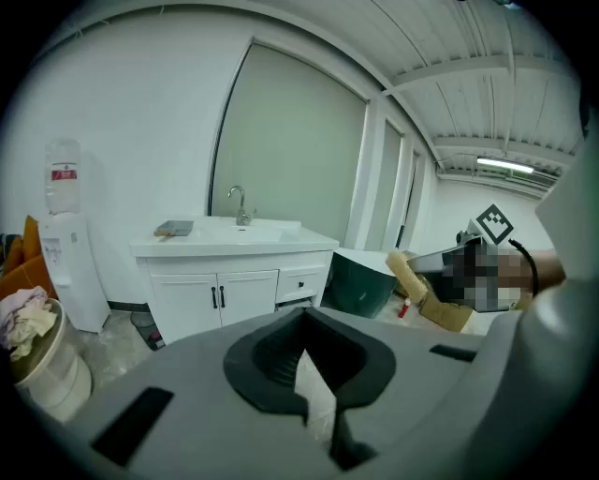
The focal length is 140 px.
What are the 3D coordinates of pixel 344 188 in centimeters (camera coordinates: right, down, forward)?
(53.5, -61.5, 164.1)

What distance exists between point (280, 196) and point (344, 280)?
3.098 ft

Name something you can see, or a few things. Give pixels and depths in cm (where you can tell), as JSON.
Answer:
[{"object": "white vanity cabinet", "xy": [234, 277], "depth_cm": 60.7}, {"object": "pan", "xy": [174, 229]}]

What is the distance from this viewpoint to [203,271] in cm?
53.1

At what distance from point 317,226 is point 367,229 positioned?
2.394 ft

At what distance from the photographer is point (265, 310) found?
746 mm

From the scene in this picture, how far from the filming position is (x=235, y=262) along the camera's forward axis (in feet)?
1.938

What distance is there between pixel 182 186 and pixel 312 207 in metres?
1.161

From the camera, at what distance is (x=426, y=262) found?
0.591 ft

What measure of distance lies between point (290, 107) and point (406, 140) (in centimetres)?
223.8

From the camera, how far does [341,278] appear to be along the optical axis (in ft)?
3.788

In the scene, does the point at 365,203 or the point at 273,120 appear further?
the point at 365,203

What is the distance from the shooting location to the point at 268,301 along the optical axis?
0.736m

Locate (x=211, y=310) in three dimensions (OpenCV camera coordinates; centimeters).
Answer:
(-44.3, 35.7, 58.9)

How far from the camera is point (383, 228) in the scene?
2243 millimetres

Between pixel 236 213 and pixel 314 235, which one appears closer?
pixel 314 235

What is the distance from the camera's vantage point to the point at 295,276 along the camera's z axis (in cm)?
76.8

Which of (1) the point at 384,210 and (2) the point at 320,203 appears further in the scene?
(1) the point at 384,210
